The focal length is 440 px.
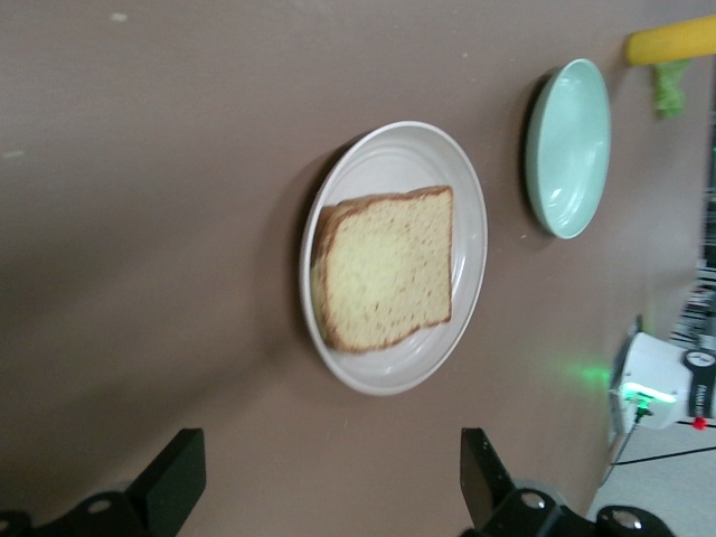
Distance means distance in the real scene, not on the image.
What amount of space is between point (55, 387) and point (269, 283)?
11.9 cm

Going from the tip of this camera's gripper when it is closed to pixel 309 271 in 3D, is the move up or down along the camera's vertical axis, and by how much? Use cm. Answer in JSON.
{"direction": "up", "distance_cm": 6.3}

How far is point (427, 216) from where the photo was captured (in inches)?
13.01

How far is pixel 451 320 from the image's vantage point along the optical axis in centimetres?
38.5

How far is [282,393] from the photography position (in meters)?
0.29

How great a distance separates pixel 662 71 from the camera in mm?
746

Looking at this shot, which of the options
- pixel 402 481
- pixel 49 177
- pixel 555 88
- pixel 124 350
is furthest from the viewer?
pixel 555 88

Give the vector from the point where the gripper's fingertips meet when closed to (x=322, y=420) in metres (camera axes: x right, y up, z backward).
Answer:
(-0.018, -0.045, -0.151)

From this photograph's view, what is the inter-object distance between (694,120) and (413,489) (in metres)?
1.10

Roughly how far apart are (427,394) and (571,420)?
16.84 inches

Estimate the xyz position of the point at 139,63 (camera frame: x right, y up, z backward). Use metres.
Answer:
(-0.105, 0.099, -0.203)

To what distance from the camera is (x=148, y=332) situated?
22.2cm

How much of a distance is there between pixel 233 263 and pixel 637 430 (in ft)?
3.32

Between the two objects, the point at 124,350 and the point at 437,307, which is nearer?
the point at 124,350

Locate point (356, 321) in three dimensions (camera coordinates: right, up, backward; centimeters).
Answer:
(-0.4, -3.2, -29.2)

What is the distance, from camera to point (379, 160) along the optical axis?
30.3 cm

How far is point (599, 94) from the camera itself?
52.3 cm

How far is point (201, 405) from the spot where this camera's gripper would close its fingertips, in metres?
0.12

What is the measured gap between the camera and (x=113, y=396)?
215 millimetres

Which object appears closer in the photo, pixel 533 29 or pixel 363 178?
pixel 363 178

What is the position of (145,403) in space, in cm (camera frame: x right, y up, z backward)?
(-11.4, -6.8, -22.7)

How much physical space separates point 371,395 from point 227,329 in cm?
14.5

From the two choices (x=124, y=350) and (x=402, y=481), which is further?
(x=402, y=481)

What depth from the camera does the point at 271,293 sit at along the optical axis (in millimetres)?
271

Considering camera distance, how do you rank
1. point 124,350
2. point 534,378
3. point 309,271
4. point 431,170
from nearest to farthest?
point 124,350 < point 309,271 < point 431,170 < point 534,378

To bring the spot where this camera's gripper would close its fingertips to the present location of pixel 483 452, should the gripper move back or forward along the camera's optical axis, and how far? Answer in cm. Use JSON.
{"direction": "back", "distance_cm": 3.5}

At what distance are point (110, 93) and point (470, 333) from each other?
36.2cm
